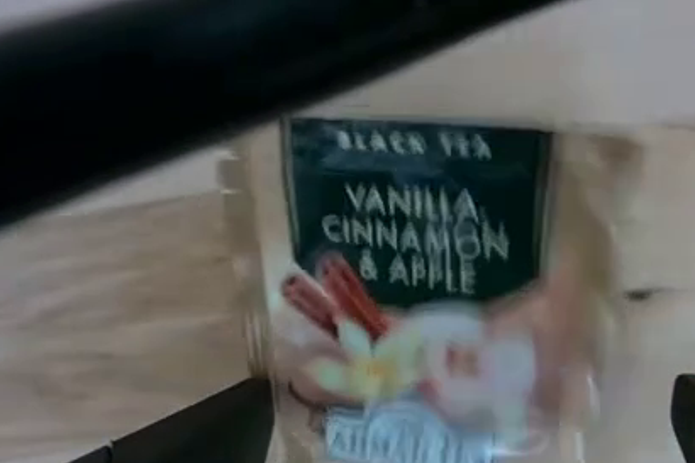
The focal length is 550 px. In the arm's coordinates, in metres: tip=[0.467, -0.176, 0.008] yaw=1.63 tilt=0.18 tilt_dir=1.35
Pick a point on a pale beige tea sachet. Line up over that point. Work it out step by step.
Pale beige tea sachet: pixel (416, 304)
Where the gripper would land: (472, 393)
Offset right in the picture ≈ -0.012 m
Offset up in the picture ≈ 0.021 m
Picture right, in the arm's axes = (cos(yaw), sin(yaw)) = (cos(1.63), sin(1.63)) = (-0.059, 0.998)
Picture up, in the arm's axes = (-sin(yaw), cos(yaw)) = (-0.998, -0.059)
Move = offset right * picture right + offset up * picture up = -0.012 * (-0.059, 0.998) + 0.021 * (-0.998, -0.059) = (-0.020, -0.013) m
Goal = tip + move = (0.467, -0.176) + (-0.020, -0.013) = (0.447, -0.189) m
Length of the move = sqrt((-0.020)^2 + (-0.013)^2) = 0.024 m
Already lined up (within 0.02 m)? 0.024 >= 0.02, so no
